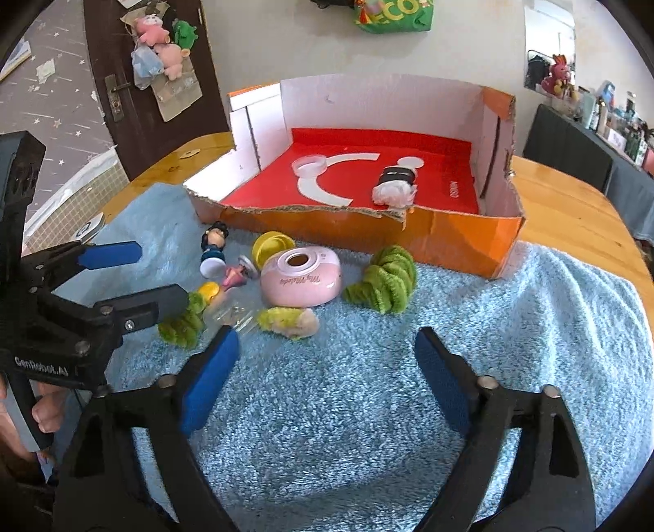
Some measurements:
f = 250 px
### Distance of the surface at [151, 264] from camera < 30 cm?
Yes

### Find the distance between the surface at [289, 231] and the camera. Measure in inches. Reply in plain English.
The camera sees the surface at [289, 231] at a depth of 7.1 in.

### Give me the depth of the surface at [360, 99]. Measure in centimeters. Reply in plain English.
The surface at [360, 99] sits 27.2 cm from the camera.

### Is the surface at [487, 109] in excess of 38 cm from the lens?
No

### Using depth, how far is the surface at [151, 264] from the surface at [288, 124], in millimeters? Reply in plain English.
The actual distance between the surface at [151, 264] and the surface at [288, 124] is close to 263 mm.

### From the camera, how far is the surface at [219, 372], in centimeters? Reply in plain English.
The range from the camera to the surface at [219, 372] is 8.7 cm.

